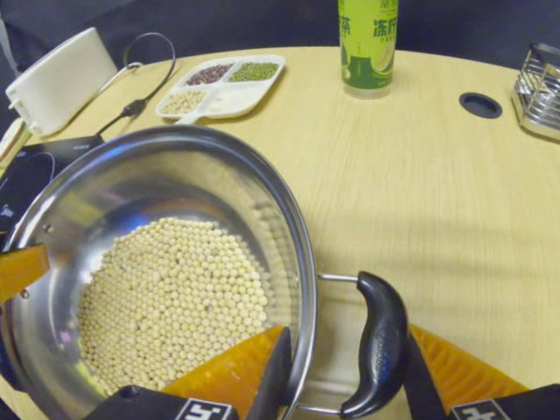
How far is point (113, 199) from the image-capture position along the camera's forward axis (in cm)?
25.0

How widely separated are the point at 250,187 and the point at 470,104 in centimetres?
30.0

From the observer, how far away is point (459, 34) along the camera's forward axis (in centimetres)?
40.5

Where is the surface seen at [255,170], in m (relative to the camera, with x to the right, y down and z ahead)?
(-0.015, -0.027, 0.180)

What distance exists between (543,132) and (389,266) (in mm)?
266

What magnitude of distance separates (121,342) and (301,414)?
159 millimetres

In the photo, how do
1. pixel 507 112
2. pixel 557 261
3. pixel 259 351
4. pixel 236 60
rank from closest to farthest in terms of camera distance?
pixel 259 351 < pixel 557 261 < pixel 507 112 < pixel 236 60

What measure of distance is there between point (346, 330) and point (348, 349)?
15 millimetres

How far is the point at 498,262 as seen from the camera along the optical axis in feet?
0.60

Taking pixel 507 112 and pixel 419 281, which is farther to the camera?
pixel 507 112

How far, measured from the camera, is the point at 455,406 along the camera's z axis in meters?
0.06

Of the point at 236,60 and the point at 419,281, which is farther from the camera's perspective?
the point at 236,60

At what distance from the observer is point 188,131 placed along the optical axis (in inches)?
8.27

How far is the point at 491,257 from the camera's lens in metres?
0.19

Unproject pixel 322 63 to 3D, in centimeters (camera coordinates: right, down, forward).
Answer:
(5.3, -25.1, 40.0)

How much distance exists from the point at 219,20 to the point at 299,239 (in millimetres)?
607

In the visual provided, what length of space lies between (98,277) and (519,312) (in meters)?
0.36

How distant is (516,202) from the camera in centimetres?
20.9

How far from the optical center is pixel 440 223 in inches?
8.50

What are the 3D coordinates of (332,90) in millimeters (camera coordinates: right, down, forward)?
(61, -173, 351)

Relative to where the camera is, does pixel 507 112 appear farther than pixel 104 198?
Yes

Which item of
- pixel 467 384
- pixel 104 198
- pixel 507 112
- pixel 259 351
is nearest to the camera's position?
pixel 467 384

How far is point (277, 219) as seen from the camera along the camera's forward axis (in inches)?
6.89
